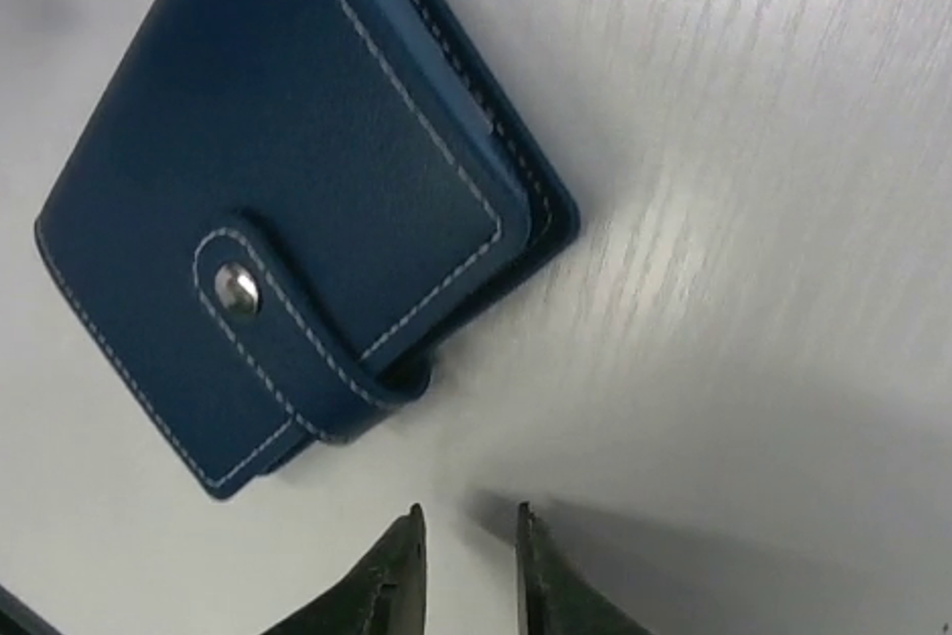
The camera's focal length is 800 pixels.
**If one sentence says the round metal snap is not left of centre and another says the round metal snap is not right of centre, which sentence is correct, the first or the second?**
The second.

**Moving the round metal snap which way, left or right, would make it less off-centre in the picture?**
Right.

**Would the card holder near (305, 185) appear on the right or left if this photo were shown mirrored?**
Right.

